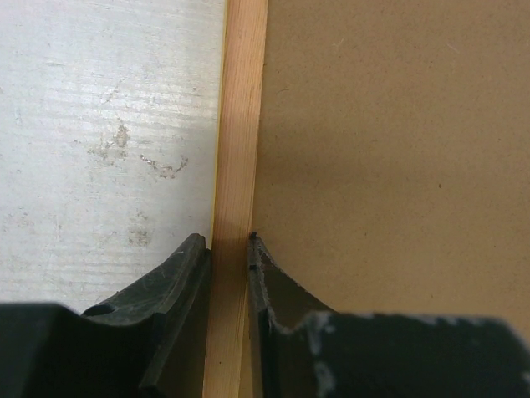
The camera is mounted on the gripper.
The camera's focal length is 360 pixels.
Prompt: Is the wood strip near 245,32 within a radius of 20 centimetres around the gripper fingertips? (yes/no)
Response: Yes

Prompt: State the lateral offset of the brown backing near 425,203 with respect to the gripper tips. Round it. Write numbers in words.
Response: Right by nine centimetres

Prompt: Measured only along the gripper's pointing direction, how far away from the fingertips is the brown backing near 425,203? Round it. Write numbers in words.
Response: Two centimetres

